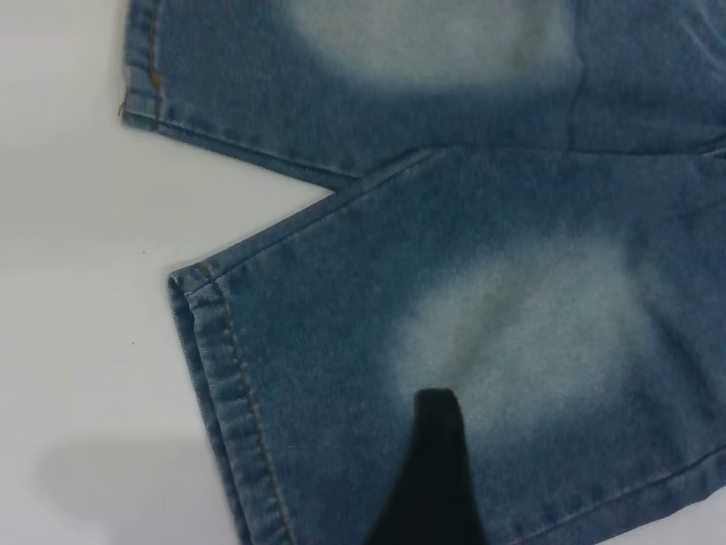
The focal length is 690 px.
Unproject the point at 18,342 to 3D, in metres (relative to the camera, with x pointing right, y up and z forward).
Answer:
(-0.126, -0.022, 0.251)

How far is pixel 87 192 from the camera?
265 millimetres

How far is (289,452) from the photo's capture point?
0.26 metres

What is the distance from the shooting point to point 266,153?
28.1 centimetres

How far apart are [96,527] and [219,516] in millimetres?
42

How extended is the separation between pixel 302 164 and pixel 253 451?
11.5cm

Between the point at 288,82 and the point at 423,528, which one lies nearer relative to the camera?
the point at 423,528

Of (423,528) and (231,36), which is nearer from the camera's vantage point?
(423,528)

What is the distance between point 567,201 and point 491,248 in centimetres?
4.4

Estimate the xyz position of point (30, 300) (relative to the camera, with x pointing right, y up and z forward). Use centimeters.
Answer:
(-12.4, -0.7, 25.4)

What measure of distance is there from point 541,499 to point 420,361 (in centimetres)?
7.7

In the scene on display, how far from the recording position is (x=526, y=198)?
0.31 m

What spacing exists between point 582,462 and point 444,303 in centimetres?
9.0

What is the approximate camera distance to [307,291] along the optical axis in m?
0.28

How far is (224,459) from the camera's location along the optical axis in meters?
0.26

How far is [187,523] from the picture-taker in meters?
0.26

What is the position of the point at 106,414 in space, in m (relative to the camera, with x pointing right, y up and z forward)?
(-0.096, -0.049, 0.255)

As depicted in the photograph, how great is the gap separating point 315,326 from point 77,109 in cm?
12.4

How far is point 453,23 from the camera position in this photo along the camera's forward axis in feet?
1.02

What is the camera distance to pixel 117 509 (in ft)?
0.82
